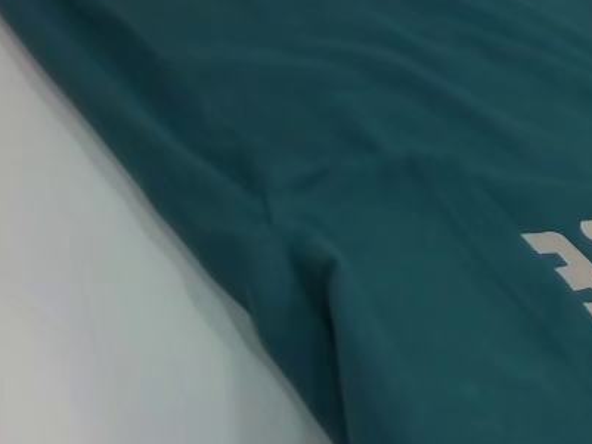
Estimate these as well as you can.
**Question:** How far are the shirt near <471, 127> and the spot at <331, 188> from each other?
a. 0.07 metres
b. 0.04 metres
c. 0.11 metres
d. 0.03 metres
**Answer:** c.

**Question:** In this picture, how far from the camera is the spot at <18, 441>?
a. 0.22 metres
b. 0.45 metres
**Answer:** a.

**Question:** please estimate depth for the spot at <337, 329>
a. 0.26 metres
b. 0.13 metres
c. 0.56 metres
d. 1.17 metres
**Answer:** a.

